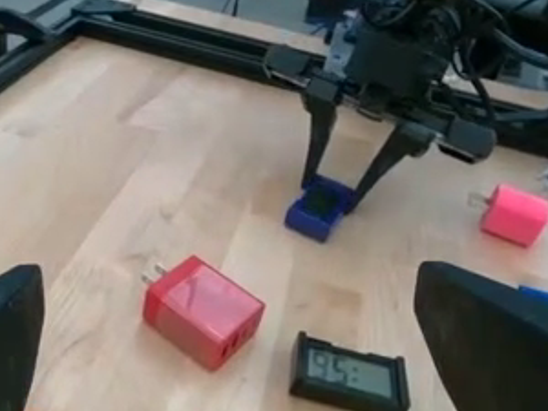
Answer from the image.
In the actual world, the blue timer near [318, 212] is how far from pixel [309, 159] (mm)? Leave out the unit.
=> 51
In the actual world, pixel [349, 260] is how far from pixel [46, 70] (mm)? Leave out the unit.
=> 356
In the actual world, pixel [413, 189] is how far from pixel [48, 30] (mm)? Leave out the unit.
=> 394
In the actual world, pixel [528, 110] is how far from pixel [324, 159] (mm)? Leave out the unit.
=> 261
